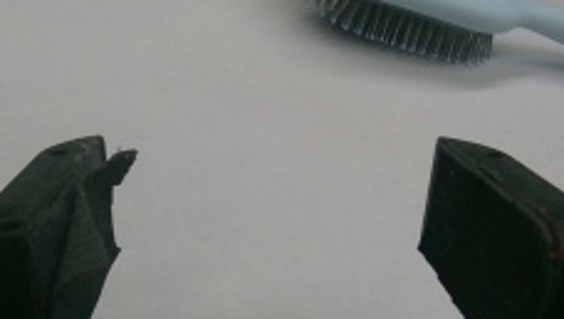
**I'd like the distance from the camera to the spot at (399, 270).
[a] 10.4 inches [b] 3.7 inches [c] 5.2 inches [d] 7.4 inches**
[d]

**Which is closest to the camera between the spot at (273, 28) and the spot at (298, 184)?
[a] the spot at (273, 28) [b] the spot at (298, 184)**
[b]

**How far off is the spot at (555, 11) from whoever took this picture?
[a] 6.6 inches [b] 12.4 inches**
[b]

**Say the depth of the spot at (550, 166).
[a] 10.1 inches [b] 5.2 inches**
[a]

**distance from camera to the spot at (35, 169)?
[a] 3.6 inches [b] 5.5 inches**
[a]

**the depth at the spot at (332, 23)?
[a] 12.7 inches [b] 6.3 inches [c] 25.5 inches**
[a]

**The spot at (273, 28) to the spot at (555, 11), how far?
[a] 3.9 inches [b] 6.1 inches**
[b]

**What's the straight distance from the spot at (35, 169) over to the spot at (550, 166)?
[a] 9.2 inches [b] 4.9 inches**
[a]

